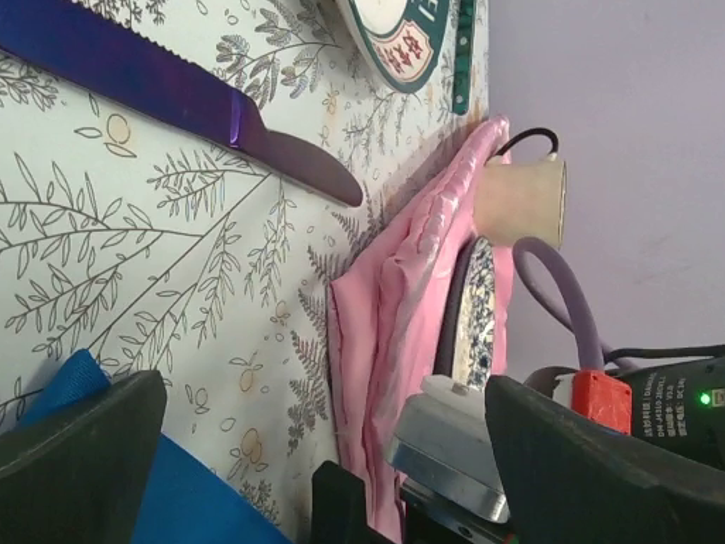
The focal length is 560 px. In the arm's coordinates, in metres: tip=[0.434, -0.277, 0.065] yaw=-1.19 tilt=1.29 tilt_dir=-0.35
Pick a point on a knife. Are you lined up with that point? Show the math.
Knife: at (3, 10)
Spot straight below the gripper: (184, 373)
Offset right in the picture ≈ -0.059 m
Offset up in the picture ≈ 0.079 m
Picture right, in the arm's axes = (cos(yaw), sin(yaw)) = (cos(-1.19), sin(-1.19)) = (0.372, -0.928)
Picture up, in the arm's axes = (-sin(yaw), cos(yaw)) = (0.928, 0.372)
Move = offset right × picture right + offset up × picture up = -0.059 × (0.372, -0.928) + 0.079 × (0.928, 0.372) = (0.051, 0.084) m
New position = tip + move = (0.434, -0.277) + (0.051, 0.084) = (0.485, -0.193) m
Distance to move = √(0.051² + 0.084²) = 0.098 m
Lined up (within 0.02 m)? 0.098 ≥ 0.02, so no
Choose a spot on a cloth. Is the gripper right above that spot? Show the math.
Cloth: at (386, 305)
Spot straight below the gripper: (184, 373)
Offset right in the picture ≈ 0.120 m
Offset up in the picture ≈ 0.014 m
Picture right, in the arm's axes = (cos(yaw), sin(yaw)) = (cos(-1.19), sin(-1.19)) = (0.372, -0.928)
Picture up, in the arm's axes = (-sin(yaw), cos(yaw)) = (0.928, 0.372)
Move = offset right × picture right + offset up × picture up = 0.120 × (0.372, -0.928) + 0.014 × (0.928, 0.372) = (0.058, -0.106) m
New position = tip + move = (0.434, -0.277) + (0.058, -0.106) = (0.492, -0.383) m
Distance to move = √(0.058² + (-0.106)²) = 0.121 m
Lined up (within 0.02 m)? 0.121 ≥ 0.02, so no
